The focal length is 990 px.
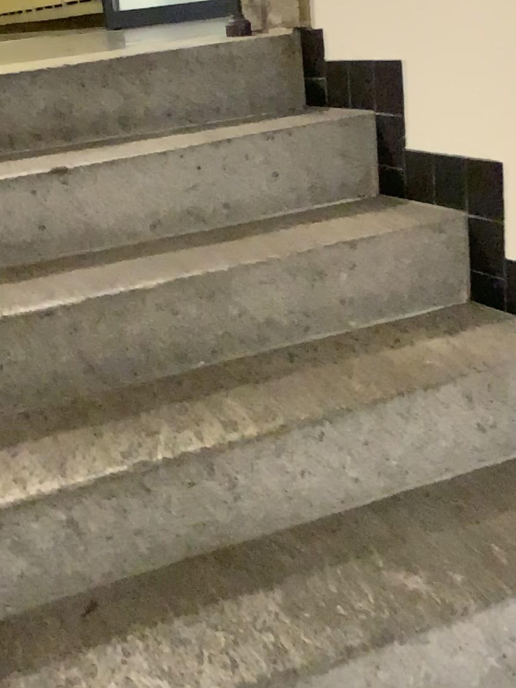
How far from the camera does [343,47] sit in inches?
80.9

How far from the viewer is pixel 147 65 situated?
6.85 feet

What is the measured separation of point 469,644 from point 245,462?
38 centimetres

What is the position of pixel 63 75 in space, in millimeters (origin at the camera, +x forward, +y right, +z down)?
(2056, -398, -549)

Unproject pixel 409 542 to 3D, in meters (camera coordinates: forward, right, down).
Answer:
(1.36, 0.21, 0.27)

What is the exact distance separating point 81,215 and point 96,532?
2.27ft

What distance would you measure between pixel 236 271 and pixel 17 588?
63cm

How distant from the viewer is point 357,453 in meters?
1.44

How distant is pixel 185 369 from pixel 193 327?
7 cm

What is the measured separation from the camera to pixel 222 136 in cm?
193

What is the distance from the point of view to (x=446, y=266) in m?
1.79

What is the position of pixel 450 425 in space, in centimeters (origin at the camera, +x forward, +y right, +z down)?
(150, 29, 12)

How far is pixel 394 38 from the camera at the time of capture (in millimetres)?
1885

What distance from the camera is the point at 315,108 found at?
216cm

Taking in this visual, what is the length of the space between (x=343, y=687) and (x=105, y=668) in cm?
28

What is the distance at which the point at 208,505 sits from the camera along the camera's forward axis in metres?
1.37

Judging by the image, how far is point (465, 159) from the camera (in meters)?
1.76
